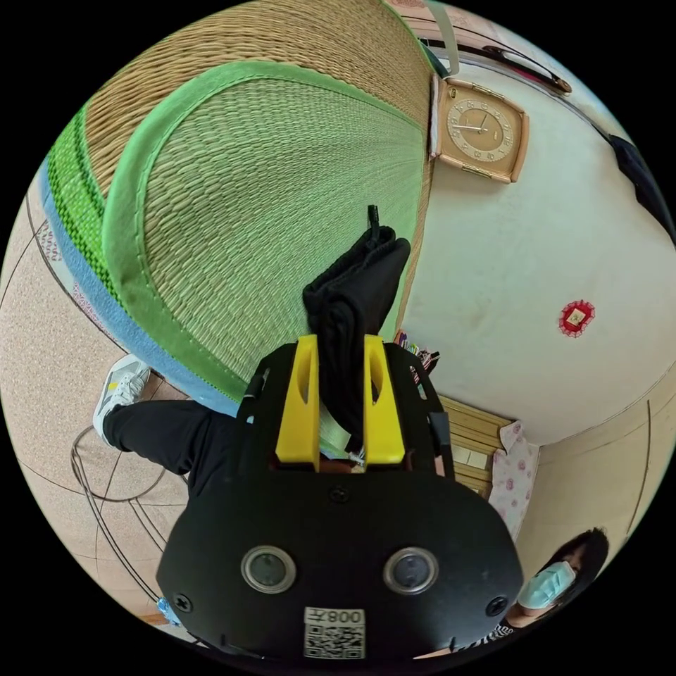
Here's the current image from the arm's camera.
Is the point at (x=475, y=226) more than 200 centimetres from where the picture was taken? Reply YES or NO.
NO
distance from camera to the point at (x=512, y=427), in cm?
Somewhere near 155.6 centimetres.
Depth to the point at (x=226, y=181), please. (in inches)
Looks like 2.5 inches.
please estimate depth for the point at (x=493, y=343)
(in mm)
Around 1118 millimetres.
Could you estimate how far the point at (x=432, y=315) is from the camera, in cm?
Estimated at 121.9 centimetres.
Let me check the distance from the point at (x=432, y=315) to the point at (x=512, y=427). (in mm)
1695 millimetres or so.
